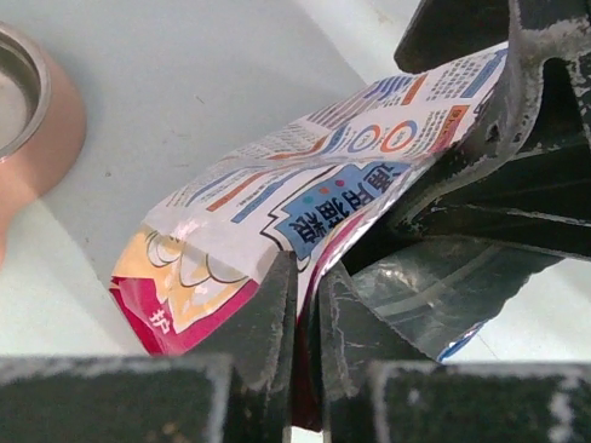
In terms of distance to the camera, between the surface at x=516, y=397 and the surface at x=572, y=72 the larger belongs to the surface at x=572, y=72.
In terms of distance to the camera, between the surface at x=488, y=38 and the surface at x=297, y=253 the larger belongs to the surface at x=488, y=38.
In terms of distance to the camera, between the surface at x=156, y=9 and the surface at x=120, y=386 the larger belongs to the surface at x=156, y=9.
The surface at x=578, y=81 lies at roughly 9.4 cm from the camera.
The distance separating the surface at x=516, y=397 and the surface at x=578, y=81 is roughly 8.2 cm.
The distance from the surface at x=297, y=253 to the surface at x=488, y=38 is 12.3 cm.
